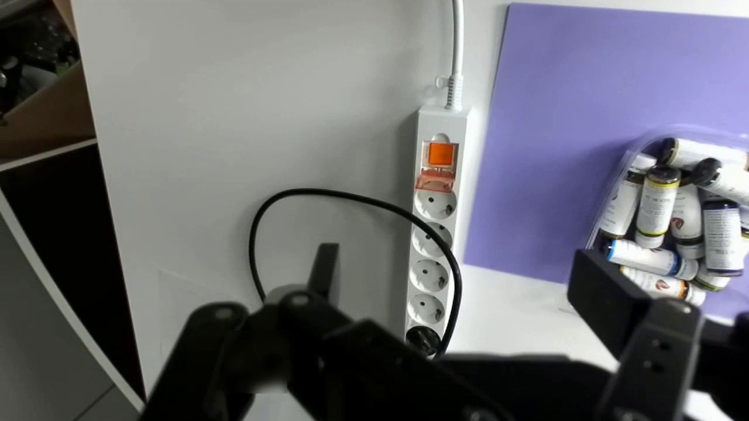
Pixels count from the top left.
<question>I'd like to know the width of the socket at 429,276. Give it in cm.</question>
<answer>4.2 cm</answer>
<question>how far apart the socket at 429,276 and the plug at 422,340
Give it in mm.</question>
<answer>85 mm</answer>
